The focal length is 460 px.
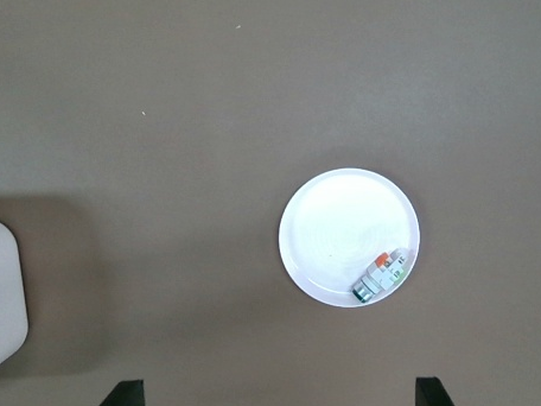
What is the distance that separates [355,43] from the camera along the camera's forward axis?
0.589 metres

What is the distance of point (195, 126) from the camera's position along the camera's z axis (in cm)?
62.1

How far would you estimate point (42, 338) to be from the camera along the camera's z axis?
2.206ft

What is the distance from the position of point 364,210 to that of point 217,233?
0.658 feet

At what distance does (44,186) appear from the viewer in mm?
651

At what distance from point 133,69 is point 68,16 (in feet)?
0.353

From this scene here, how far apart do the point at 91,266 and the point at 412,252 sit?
0.439 metres

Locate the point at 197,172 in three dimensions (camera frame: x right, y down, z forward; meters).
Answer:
(-0.096, -0.040, 0.627)

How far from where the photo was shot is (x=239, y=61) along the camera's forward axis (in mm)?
607

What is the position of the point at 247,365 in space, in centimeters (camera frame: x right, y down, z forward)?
(-3.2, 22.8, 64.4)

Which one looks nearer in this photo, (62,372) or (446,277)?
(446,277)

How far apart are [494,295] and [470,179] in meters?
0.161

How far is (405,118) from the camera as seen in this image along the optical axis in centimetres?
59.0

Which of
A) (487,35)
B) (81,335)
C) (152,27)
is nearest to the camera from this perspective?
(487,35)

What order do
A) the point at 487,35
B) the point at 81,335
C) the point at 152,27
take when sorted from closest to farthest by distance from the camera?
the point at 487,35 < the point at 152,27 < the point at 81,335

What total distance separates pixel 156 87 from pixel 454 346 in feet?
1.753

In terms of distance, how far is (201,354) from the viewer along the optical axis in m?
0.649

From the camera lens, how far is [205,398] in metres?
0.654

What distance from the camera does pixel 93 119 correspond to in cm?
63.5

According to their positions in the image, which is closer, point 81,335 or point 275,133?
point 275,133

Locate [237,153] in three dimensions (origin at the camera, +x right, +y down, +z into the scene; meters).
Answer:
(-0.042, -0.065, 0.618)

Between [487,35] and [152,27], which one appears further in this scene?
[152,27]

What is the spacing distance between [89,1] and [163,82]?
138 millimetres
